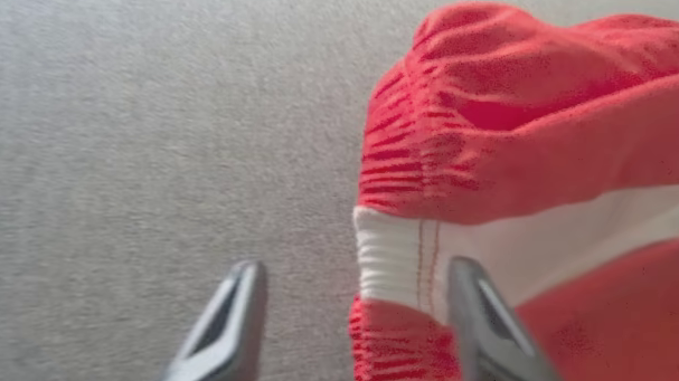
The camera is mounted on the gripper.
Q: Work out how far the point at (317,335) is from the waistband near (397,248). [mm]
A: 51 millimeters
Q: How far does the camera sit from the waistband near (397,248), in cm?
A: 12 centimeters
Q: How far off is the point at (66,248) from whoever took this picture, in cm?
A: 15 centimeters
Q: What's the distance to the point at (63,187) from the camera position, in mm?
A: 163 millimeters
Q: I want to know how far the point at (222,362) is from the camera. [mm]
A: 82 millimeters
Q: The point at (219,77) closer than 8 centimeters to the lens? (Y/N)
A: N
